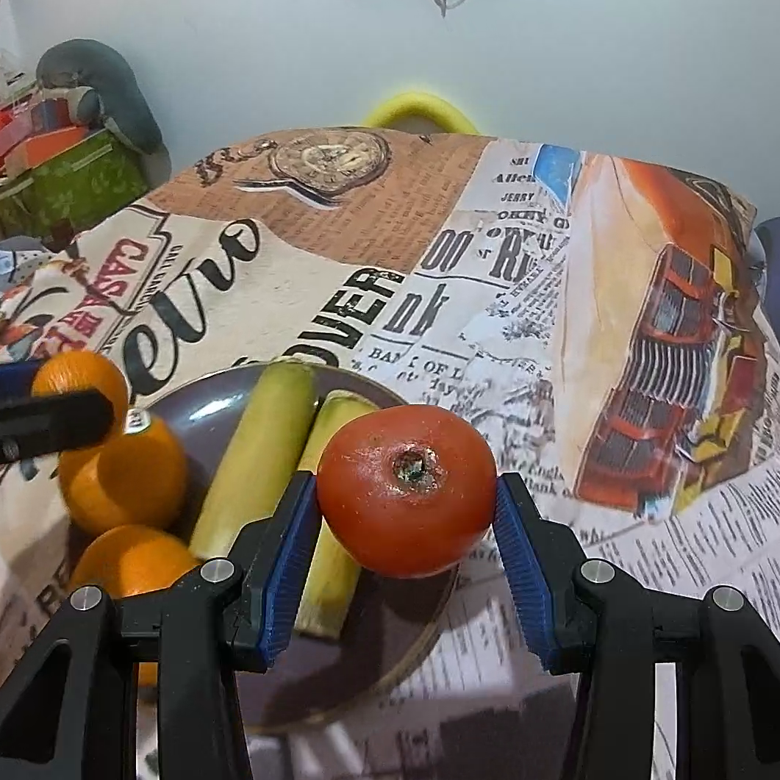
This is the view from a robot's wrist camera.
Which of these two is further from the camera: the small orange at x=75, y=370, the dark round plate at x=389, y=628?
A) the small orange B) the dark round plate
B
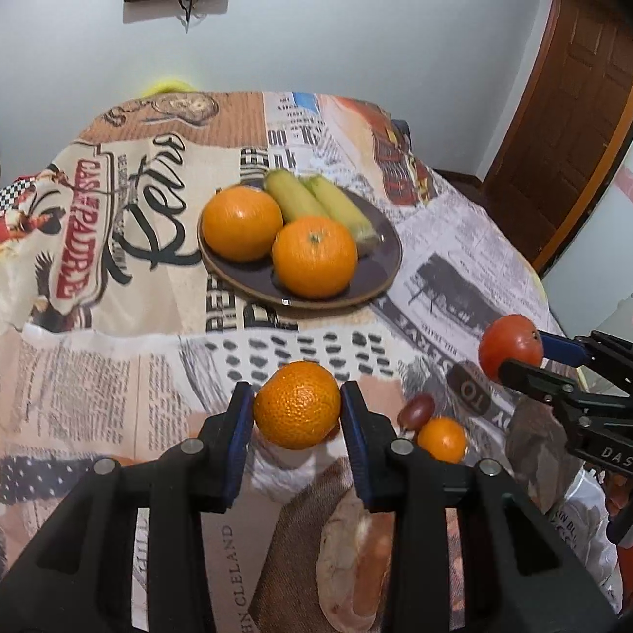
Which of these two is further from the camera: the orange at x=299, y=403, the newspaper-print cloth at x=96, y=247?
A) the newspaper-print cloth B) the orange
A
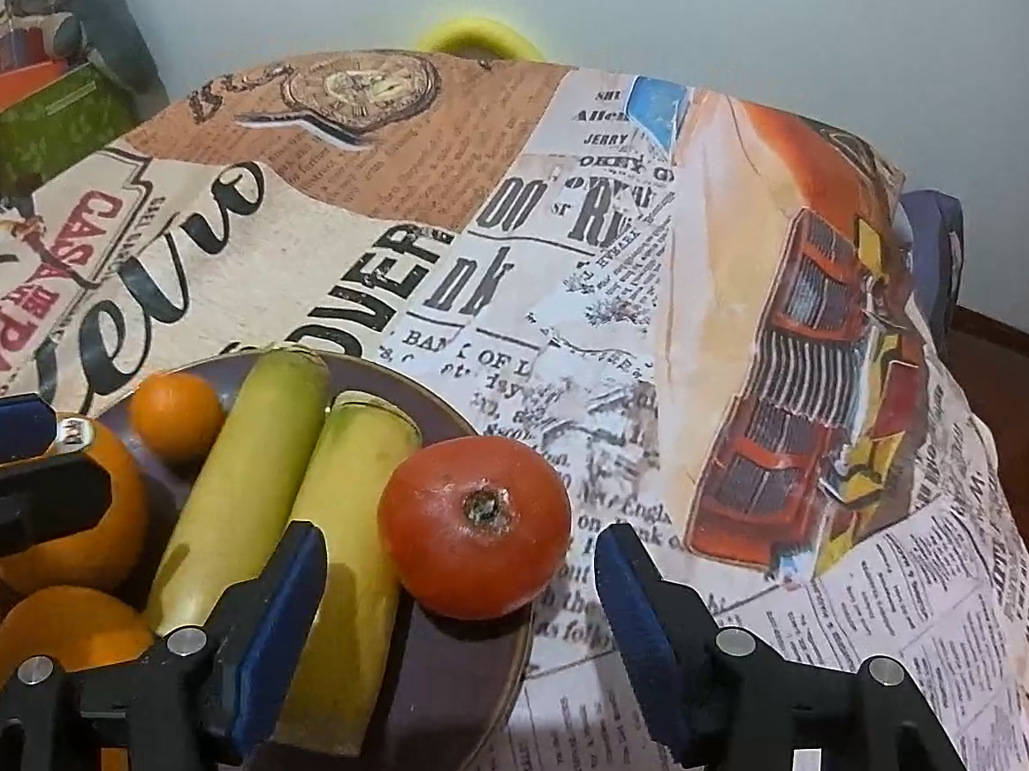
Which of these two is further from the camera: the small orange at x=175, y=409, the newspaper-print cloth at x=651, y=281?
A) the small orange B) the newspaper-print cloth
B
